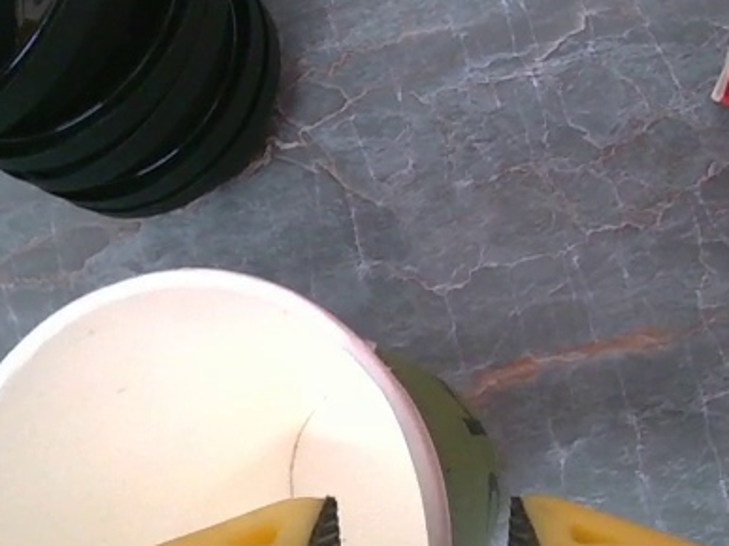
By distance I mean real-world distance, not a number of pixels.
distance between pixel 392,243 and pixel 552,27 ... 8.1 cm
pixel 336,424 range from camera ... 20.9 cm
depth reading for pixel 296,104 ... 24.3 cm
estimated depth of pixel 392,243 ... 22.3 cm
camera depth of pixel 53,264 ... 26.9 cm
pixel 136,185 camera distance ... 21.4 cm
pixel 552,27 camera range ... 21.5 cm
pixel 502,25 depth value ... 22.1 cm
